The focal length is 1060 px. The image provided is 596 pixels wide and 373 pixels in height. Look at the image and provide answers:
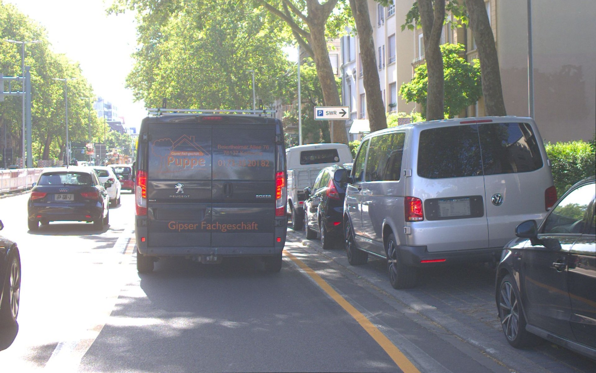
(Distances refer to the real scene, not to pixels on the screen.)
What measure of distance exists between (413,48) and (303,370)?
54.1m

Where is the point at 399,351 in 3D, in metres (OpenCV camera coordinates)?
(0.85, 1.38, 8.79)

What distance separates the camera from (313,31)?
37.3 metres

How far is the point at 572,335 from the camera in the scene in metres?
7.31

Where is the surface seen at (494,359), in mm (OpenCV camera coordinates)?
(1564, 1385, 8401)

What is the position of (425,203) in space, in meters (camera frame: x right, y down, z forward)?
(1.44, 0.22, 11.78)

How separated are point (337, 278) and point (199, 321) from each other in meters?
4.24

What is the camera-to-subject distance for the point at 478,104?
152 ft

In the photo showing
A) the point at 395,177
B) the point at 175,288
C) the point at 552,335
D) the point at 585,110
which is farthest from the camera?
the point at 585,110

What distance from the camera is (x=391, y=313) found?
11.1 m

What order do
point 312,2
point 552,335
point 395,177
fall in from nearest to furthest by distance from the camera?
point 552,335
point 395,177
point 312,2

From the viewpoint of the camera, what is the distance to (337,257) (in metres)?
17.2

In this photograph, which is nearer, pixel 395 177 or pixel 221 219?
pixel 395 177

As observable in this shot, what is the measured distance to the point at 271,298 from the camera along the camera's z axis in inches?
477

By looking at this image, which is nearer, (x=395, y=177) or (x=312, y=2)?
(x=395, y=177)

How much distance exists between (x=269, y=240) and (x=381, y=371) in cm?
601

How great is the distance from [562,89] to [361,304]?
119 ft

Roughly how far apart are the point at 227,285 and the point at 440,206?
308 cm

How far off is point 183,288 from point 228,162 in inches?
70.5

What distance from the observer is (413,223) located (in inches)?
469

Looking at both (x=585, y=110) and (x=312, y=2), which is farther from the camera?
(x=585, y=110)

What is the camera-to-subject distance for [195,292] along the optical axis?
41.6 ft

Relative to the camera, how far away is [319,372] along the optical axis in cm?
789
